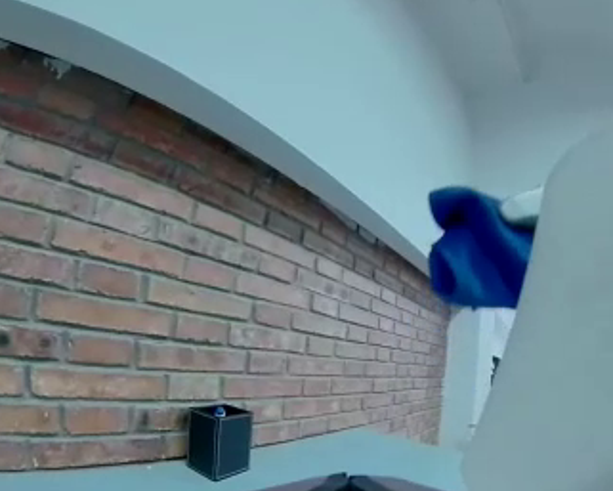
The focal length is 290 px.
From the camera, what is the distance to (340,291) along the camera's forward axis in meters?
0.897

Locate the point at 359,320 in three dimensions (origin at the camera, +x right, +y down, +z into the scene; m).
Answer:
(0.180, 0.249, 0.942)

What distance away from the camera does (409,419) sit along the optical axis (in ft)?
3.636

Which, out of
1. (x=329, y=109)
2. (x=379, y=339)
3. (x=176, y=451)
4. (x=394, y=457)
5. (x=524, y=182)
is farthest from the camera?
(x=524, y=182)

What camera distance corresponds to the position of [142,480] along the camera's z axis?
346mm

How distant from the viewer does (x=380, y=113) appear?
3.217 feet

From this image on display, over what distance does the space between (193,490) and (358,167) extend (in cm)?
83.5

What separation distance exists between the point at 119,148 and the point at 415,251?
96.4 centimetres

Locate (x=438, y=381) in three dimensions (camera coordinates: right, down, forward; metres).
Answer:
(0.753, 0.750, 1.400)

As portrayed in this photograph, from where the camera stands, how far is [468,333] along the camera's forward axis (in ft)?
4.907

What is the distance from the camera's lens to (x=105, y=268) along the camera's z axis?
0.466 m

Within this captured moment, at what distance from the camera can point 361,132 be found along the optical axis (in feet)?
2.838

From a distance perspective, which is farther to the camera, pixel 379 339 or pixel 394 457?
pixel 379 339

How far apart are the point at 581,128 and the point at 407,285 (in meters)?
1.731

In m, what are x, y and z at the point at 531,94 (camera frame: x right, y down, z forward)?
(1.624, -1.274, 1.818)

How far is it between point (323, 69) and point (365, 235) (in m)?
0.544

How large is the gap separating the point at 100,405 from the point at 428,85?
1828mm

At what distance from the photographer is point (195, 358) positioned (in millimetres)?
537

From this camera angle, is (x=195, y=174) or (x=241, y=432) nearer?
(x=241, y=432)

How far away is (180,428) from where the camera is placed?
0.472 metres

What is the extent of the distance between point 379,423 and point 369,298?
1.619 feet

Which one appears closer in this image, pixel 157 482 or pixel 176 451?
pixel 157 482

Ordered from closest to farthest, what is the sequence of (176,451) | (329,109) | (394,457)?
(176,451) → (394,457) → (329,109)
